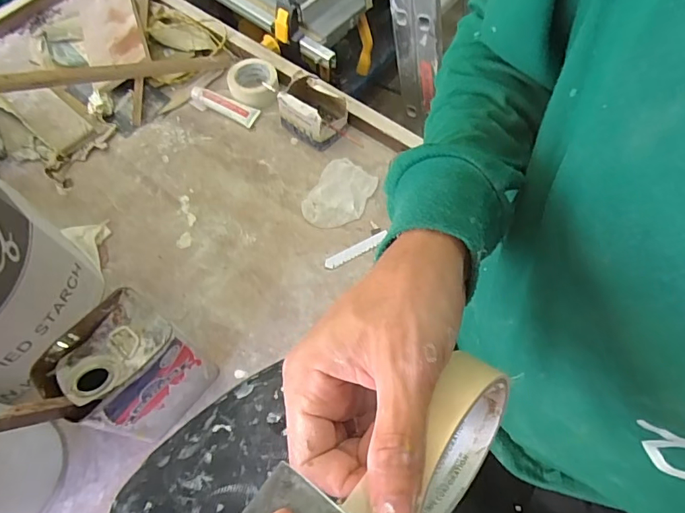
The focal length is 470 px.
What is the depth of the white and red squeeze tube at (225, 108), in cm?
103.7
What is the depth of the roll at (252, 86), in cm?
105.0
